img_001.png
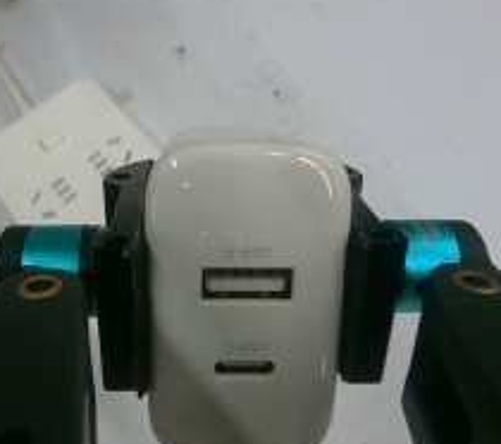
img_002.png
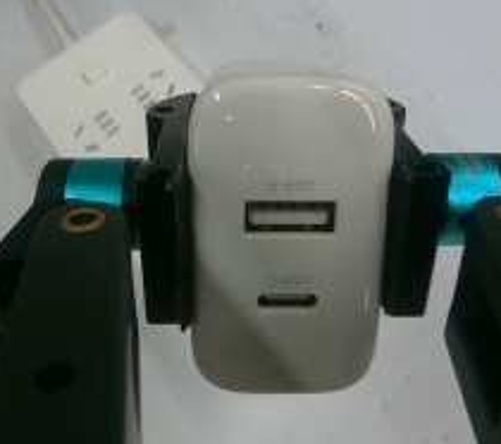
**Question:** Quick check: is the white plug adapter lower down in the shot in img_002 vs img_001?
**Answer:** No.

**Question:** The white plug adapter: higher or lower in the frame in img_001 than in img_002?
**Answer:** Lower.

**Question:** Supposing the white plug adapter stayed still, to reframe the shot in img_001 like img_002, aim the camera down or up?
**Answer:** Down.

